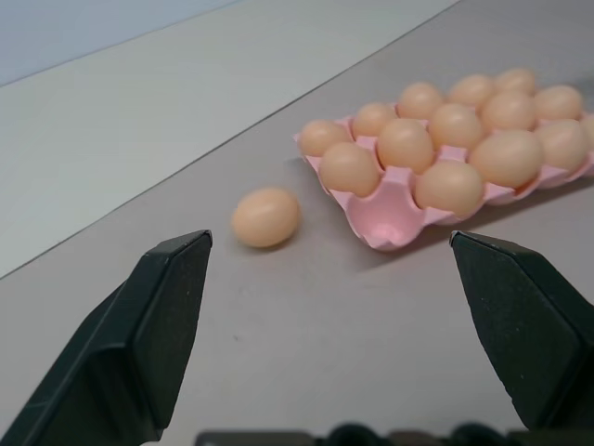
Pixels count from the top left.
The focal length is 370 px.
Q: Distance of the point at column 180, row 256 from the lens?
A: 7.9 centimeters
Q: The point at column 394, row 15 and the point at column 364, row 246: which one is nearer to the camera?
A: the point at column 364, row 246
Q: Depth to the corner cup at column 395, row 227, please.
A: 23.1 centimeters
